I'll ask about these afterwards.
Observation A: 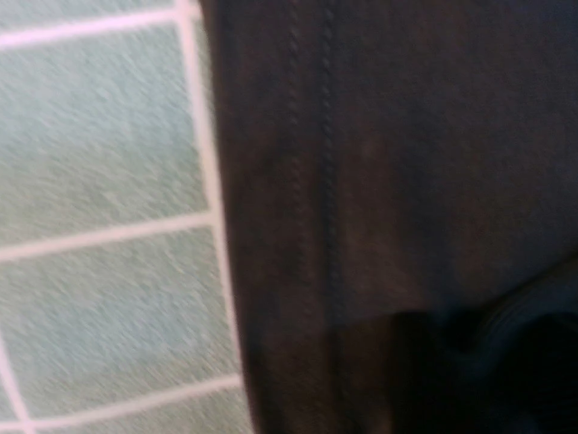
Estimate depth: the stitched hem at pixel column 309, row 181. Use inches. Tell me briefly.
I'd say 4.1 inches.
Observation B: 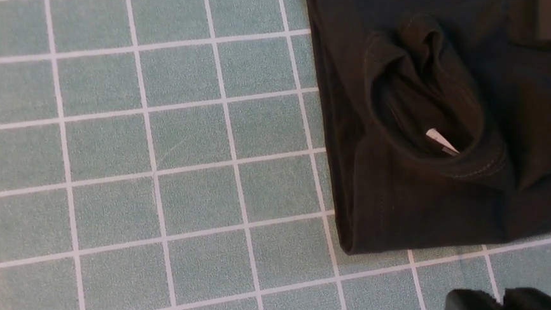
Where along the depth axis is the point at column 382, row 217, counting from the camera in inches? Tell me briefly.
13.5 inches, roughly.
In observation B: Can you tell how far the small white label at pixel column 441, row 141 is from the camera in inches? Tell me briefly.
That's 13.9 inches.
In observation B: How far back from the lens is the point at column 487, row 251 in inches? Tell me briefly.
The point at column 487, row 251 sits about 14.0 inches away.
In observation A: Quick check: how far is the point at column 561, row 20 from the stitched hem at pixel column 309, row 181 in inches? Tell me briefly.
Straight line: 2.1 inches.
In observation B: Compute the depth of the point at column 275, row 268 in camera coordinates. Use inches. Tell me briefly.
13.1 inches from the camera.
